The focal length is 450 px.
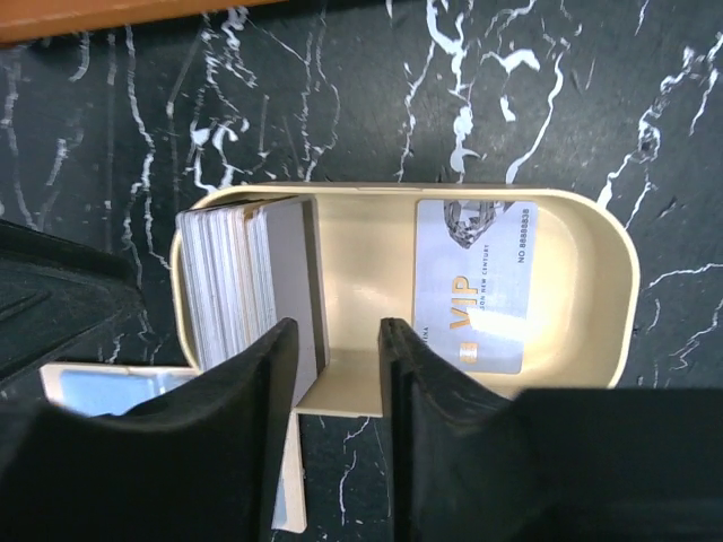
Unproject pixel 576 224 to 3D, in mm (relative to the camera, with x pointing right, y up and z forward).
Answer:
(96, 23, 198)

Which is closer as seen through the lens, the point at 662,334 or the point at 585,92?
the point at 585,92

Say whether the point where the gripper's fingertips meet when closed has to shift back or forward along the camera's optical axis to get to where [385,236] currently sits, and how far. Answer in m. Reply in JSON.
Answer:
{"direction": "forward", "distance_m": 0.065}

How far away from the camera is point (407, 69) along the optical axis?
197 mm

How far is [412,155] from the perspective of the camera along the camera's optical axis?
207mm

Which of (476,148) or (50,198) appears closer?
(476,148)

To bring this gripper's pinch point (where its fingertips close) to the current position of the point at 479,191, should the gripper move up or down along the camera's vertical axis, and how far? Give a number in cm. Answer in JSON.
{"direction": "up", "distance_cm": 4.8}

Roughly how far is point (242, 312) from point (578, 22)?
0.598 ft

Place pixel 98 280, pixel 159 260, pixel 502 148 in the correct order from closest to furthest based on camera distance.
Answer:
pixel 98 280, pixel 502 148, pixel 159 260

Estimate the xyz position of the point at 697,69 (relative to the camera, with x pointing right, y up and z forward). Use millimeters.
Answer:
(138, 85, 181)

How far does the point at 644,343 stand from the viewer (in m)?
0.21

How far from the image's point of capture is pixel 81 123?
0.744 ft

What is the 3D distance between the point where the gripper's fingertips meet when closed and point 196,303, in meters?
0.07

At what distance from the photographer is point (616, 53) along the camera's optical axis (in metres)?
0.18

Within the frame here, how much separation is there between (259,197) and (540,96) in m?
0.13

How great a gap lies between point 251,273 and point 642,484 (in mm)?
151

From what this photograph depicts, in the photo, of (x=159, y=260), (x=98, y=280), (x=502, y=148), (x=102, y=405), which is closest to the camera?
(x=98, y=280)

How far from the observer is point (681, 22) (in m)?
0.18

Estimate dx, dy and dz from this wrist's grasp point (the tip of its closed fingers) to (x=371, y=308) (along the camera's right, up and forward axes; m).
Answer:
(0.013, 0.000, 0.076)

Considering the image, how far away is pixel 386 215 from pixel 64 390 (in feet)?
0.72

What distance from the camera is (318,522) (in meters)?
0.27

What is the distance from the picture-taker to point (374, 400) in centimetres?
20.4

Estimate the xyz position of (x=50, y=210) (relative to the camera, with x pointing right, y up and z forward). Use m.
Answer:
(-0.172, 0.036, 0.242)

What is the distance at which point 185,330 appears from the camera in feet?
0.65

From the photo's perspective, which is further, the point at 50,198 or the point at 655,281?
the point at 50,198

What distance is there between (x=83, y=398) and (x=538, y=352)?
10.23 inches

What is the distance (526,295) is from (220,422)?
0.16m
